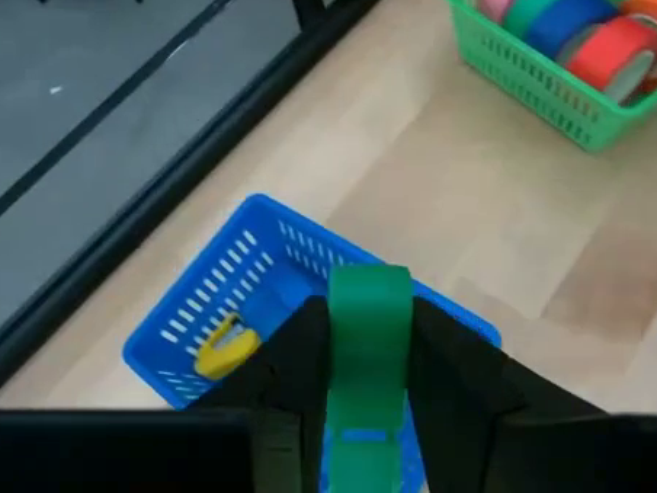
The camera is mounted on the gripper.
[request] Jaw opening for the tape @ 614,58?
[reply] About 3.9 cm, judging by the image.
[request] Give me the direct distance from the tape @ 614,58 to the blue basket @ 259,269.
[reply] ~23.7 cm
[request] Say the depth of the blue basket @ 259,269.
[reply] About 29.2 cm from the camera.
